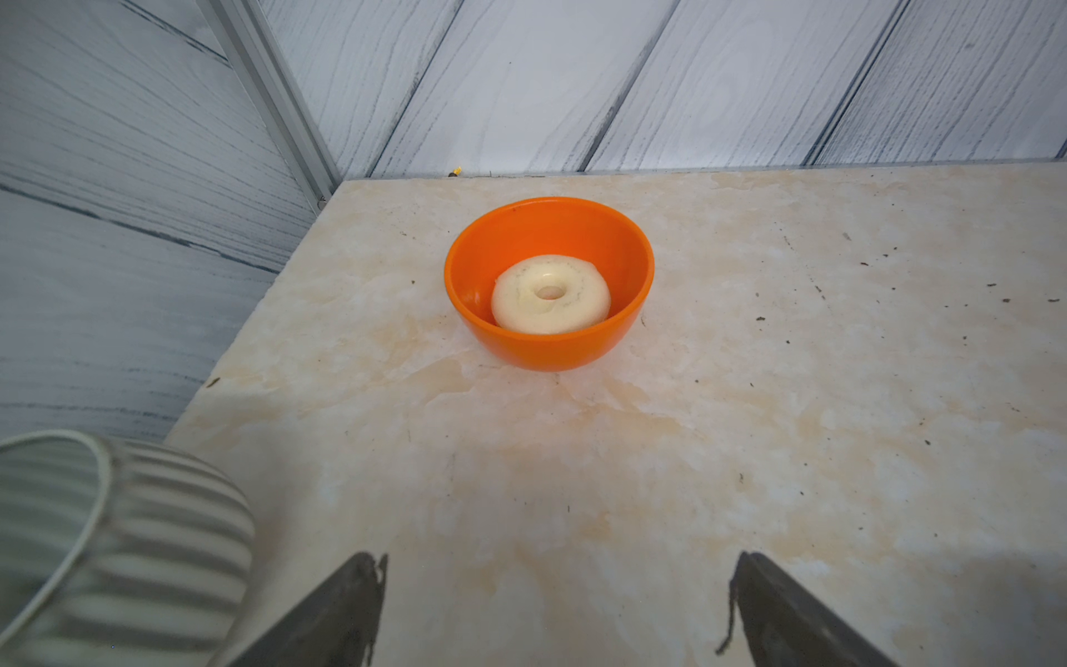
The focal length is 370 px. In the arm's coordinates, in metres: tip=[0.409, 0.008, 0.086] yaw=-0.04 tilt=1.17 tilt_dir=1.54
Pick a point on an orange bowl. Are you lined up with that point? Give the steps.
Orange bowl: at (546, 225)
Where the gripper would land if lowered straight down: (553, 610)
Gap right in the picture ≈ 0.001 m
Gap up in the picture ≈ 0.181 m
Picture right, in the arm's axes = (cos(yaw), sin(yaw)) = (cos(-0.04), sin(-0.04)) = (0.999, -0.040)
Picture up, in the arm's axes = (-sin(yaw), cos(yaw)) = (0.040, 0.999)
Move = gap right × picture right + gap up × picture up = 0.001 × (0.999, -0.040) + 0.181 × (0.040, 0.999) = (0.008, 0.181) m
Goal = tip + move = (0.409, 0.008) + (0.008, 0.181) = (0.417, 0.189) m
Distance to move = √(0.008² + 0.181²) = 0.181 m
Lined up (within 0.02 m)? 0.181 ≥ 0.02, so no
